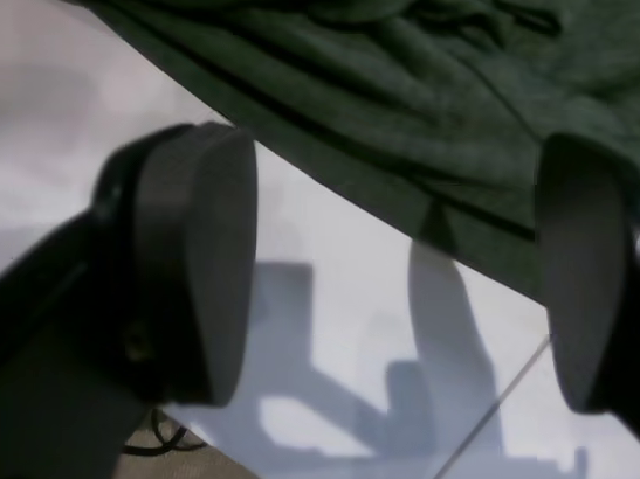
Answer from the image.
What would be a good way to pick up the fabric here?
Pinch a raised fold or the edge gently between the fingers and lift slowly so it doesn't slip or snag.

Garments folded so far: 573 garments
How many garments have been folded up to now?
So far, 573 garments have been folded.

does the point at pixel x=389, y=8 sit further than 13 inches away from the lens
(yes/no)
No

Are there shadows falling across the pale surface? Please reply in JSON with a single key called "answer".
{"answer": "yes"}

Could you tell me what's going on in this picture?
Two dark gripper fingers reach in from the left and right over a smooth white surface. A dark green piece of fabric lies wrinkled across the top, and shadows fall on the surface below it. A bit of black cable shows near the bottom left, beyond the edge of the white surface.

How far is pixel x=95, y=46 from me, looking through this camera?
~7.8 inches

